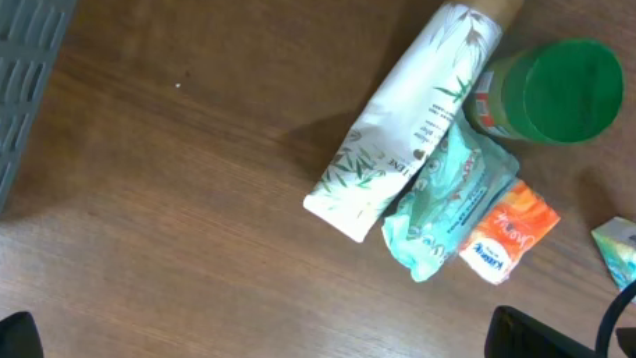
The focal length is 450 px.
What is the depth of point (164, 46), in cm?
34.8
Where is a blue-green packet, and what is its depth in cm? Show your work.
Pixel: (468, 173)
Endpoints: (396, 257), (492, 141)
Size in pixels = sqrt((492 - 396)^2 + (257 - 141)^2) = 151 px
True size: about 11.8 cm
Distance from the camera = focal length * true size / size in pixels = 450 * 11.8 / 151 = 35.2 cm
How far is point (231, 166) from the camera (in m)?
0.364
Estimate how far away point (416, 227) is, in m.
0.325
